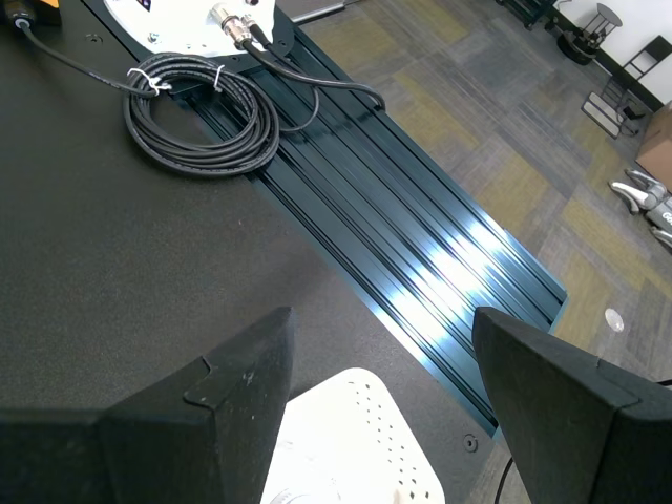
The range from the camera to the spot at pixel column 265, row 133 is 450 millimetres.
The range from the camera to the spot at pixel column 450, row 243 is 511 millimetres.
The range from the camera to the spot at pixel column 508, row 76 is 2254 millimetres.
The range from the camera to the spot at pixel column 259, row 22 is 511 millimetres.
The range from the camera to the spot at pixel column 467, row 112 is 1908 millimetres.
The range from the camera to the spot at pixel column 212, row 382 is 64 millimetres.
